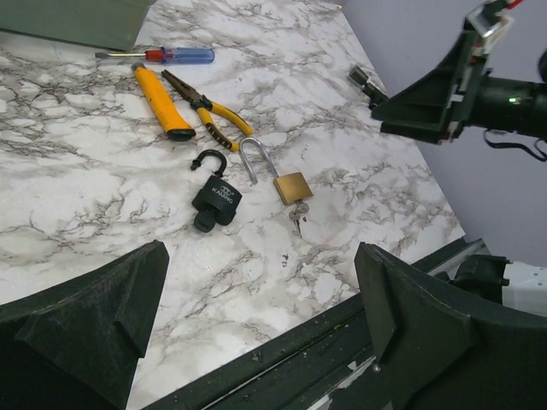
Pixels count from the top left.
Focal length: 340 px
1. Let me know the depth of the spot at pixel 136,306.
4.6 inches
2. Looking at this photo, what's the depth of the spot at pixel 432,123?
14.5 inches
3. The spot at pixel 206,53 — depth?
21.7 inches
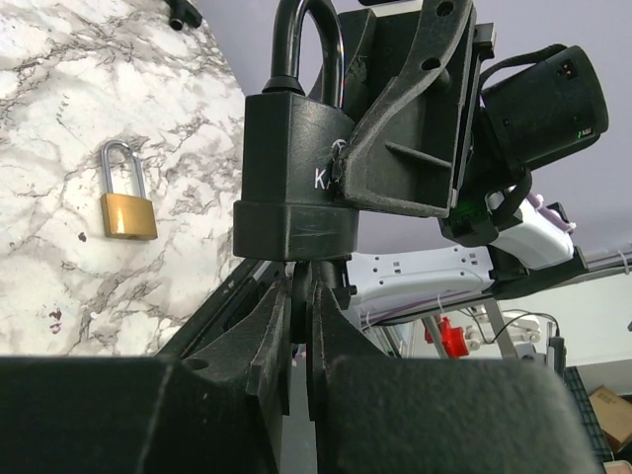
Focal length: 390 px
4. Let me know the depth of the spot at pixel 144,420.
1.2 inches
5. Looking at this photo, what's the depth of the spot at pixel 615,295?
107.4 inches
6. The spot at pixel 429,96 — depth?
7.1 inches
